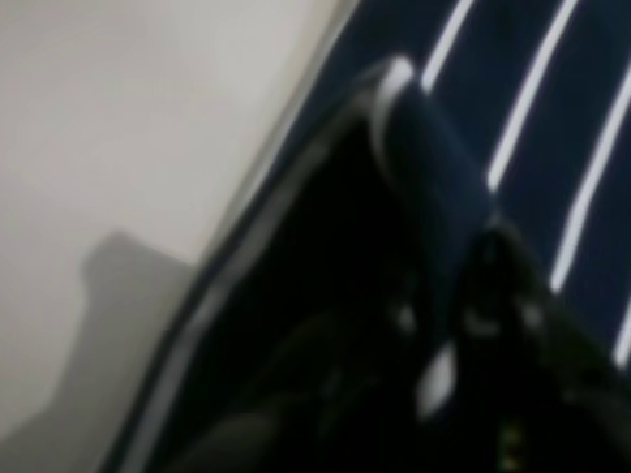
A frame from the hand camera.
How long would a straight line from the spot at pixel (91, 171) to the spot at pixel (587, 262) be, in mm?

They're about 119 mm apart.

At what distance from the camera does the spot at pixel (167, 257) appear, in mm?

150 mm.

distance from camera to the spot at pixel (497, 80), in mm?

It's 179 mm away.

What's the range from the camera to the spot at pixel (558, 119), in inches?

7.2 in from the camera.

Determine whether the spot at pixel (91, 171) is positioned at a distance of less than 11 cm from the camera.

No

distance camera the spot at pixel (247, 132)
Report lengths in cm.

About 16.0 cm.

